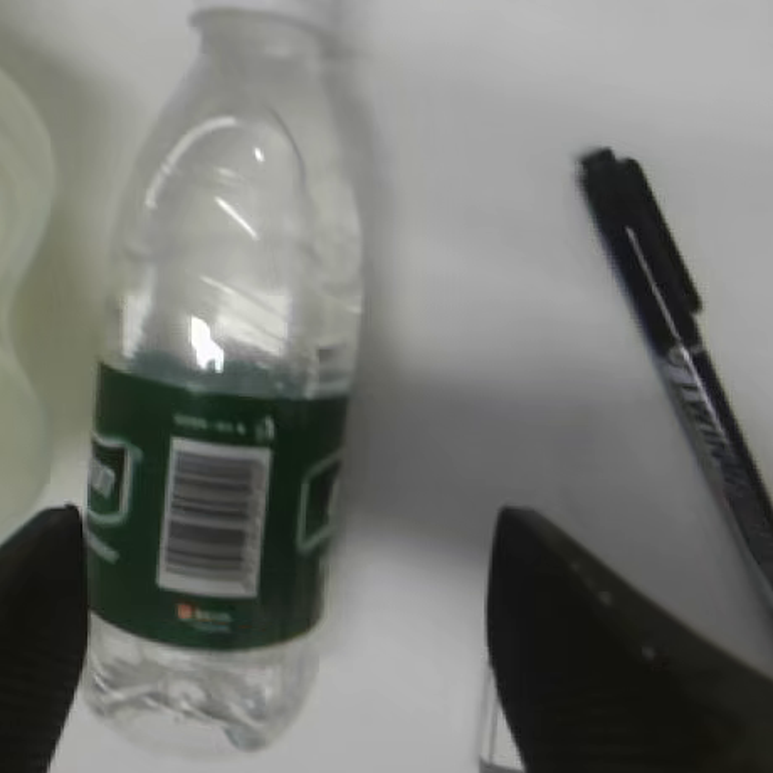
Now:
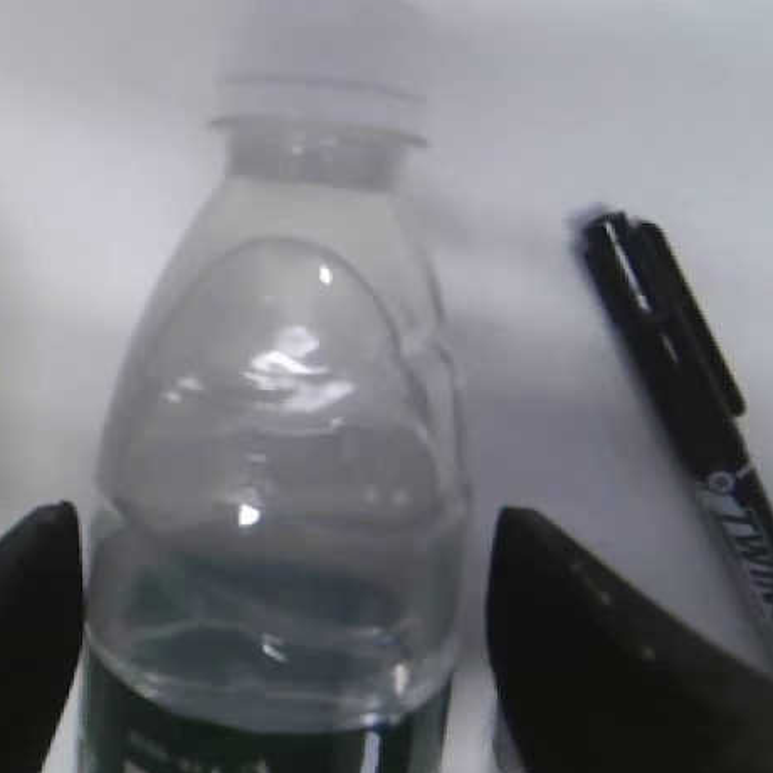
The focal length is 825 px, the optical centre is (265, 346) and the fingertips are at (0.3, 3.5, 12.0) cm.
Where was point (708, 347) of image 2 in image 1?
[673, 256]
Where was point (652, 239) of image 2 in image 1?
[634, 172]
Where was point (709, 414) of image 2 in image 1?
[673, 308]
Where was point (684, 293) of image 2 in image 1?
[659, 218]
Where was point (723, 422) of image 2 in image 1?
[684, 314]
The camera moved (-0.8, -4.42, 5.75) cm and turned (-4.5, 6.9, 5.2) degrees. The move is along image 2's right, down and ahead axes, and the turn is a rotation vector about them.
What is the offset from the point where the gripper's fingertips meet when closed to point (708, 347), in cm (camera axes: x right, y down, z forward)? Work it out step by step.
In image 1: (673, 256)
Lens distortion: small
Without the rotation = (673, 256) rotated by (4.5, -6.9, -5.2) degrees = (548, 165)
Parallax in y = 165 - 347 = -182 px
Pixels from centre = 165 - 346 = -181 px
Depth = (focal length * move down - pixels from centre * move ahead) / parallax = (825 * (-4.42) - (-181) * 5.75) / (-182) = (-3646.5 - (-1040.75)) / (-182) = -2605.75 / (-182) = 14.3 cm
Right of the camera = (x - centre x) * depth / focal length = (708 - 265) * 14.3 / 825 = 7.7 cm
Down from the camera = (y - centre y) * depth / focal length = (347 - 346) * 14.3 / 825 = 0.0 cm
From the fingertips = (right, down, depth) - fingertips = (7.7, 0.0, 14.3) - (0.3, 3.5, 12.0) = (7.4, -3.5, 2.3) cm
If I closed now, would that point be between the fingertips? no
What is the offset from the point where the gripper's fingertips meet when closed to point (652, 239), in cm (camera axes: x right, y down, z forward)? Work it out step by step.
In image 1: (634, 172)
Lens distortion: small
Without the rotation = (634, 172) rotated by (4.5, -6.9, -5.2) degrees = (507, 84)
Parallax in y = 84 - 239 = -155 px
Pixels from centre = 84 - 346 = -262 px
Depth = (focal length * move down - pixels from centre * move ahead) / parallax = (825 * (-4.42) - (-262) * 5.75) / (-155) = (-3646.5 - (-1506.5)) / (-155) = -2140 / (-155) = 13.8 cm
Right of the camera = (x - centre x) * depth / focal length = (652 - 265) * 13.8 / 825 = 6.5 cm
Down from the camera = (y - centre y) * depth / focal length = (239 - 346) * 13.8 / 825 = -1.8 cm
From the fingertips = (right, down, depth) - fingertips = (6.5, -1.8, 13.8) - (0.3, 3.5, 12.0) = (6.2, -5.3, 1.8) cm
If I closed now, would that point be between the fingertips? no
